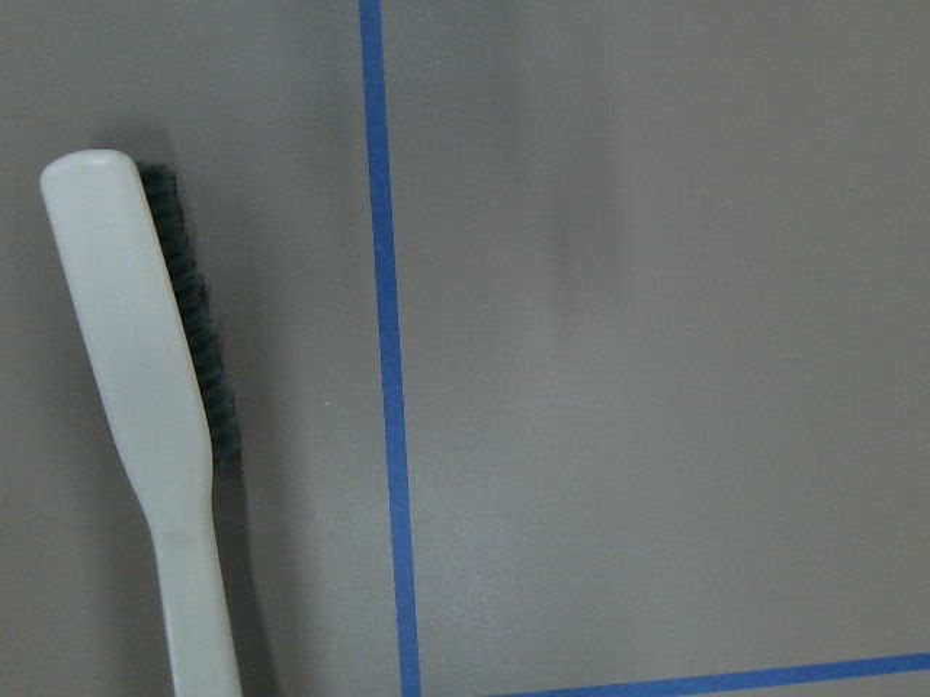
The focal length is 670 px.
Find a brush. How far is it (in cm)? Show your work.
Location: (134, 276)
Opposite edges: (99, 149), (236, 666)
Size in pixels = sqrt((236 - 99)**2 + (666 - 149)**2) = 535 px
Real size ~ 22.0 cm
Distance from the camera = focal length * real size / size in pixels = 670 * 22.0 / 535 = 27.6 cm
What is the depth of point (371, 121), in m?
0.319
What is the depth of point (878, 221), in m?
0.340
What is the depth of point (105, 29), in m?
0.307
